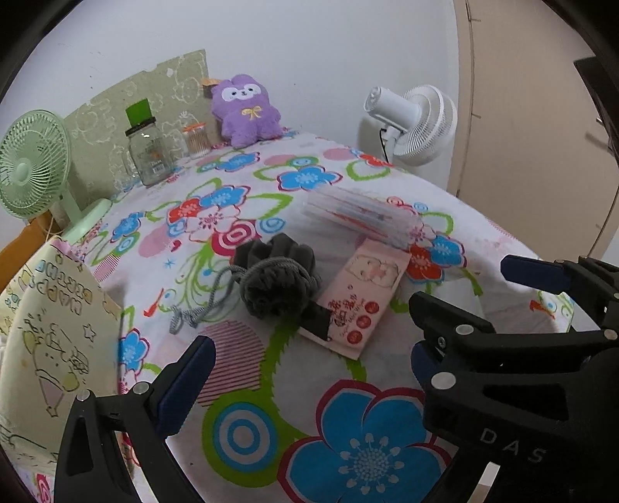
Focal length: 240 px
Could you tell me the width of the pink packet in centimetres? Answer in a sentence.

To fit around the pink packet, the fingers should spread 3.9 centimeters.

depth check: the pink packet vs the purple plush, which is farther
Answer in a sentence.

Of the pink packet and the purple plush, the more remote from the camera is the purple plush.

